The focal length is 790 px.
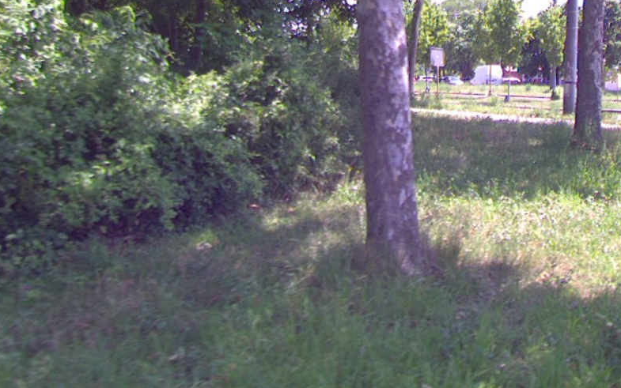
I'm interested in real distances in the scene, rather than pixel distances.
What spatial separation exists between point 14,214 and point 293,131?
10.9 ft

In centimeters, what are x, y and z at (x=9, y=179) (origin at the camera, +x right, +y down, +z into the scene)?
(-204, -11, 562)

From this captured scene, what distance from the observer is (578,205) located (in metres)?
7.83

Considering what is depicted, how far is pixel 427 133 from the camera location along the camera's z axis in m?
14.5

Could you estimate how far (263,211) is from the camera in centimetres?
746

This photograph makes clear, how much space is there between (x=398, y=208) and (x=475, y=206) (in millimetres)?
800

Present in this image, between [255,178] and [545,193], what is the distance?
10.7 feet

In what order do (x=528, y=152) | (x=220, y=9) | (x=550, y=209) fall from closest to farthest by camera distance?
1. (x=550, y=209)
2. (x=528, y=152)
3. (x=220, y=9)

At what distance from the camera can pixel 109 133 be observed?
634 cm

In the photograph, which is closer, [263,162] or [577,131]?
[263,162]

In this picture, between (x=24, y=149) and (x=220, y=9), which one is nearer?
(x=24, y=149)

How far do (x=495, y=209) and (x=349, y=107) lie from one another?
294 cm

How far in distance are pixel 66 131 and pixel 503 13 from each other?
36.2m

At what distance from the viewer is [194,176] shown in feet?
22.9

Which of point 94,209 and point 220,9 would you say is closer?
point 94,209

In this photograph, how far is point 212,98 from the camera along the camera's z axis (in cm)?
830

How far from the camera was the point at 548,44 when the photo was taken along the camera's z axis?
48.0 m

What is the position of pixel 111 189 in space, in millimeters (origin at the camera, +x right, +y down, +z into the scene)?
(-1424, -44, 5885)

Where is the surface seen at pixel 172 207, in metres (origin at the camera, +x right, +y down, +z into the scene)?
(-1.21, 0.10, 7.16)

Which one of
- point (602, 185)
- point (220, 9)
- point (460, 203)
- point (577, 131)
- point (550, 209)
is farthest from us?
point (220, 9)

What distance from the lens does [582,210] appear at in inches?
292

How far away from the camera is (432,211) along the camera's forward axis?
758cm

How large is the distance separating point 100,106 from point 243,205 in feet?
5.61
